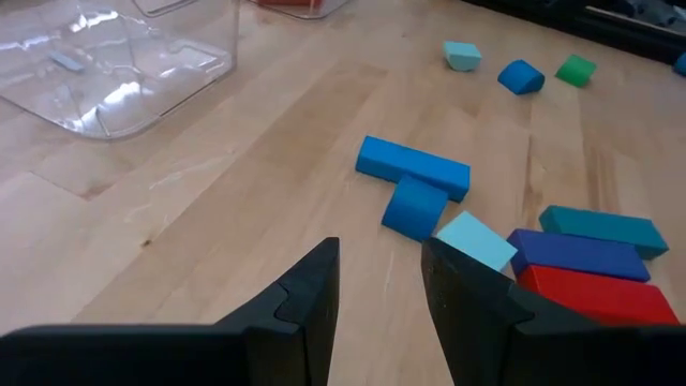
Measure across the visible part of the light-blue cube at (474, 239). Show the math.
True size ≈ 3.7 cm
Endpoints: (449, 222), (508, 262)
Size in the image = √((508 - 449)² + (262 - 222)²) = 71 px
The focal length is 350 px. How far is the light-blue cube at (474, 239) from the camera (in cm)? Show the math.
Distance from the camera = focal length × true size / size in the image = 350 × 3.7 / 71 = 18.2 cm
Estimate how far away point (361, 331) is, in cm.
16.5
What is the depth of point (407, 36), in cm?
39.7
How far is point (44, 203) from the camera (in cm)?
18.5
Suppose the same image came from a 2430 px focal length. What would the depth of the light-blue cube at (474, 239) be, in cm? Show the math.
Distance from the camera = focal length × true size / size in the image = 2430 × 3.7 / 71 = 126.6 cm
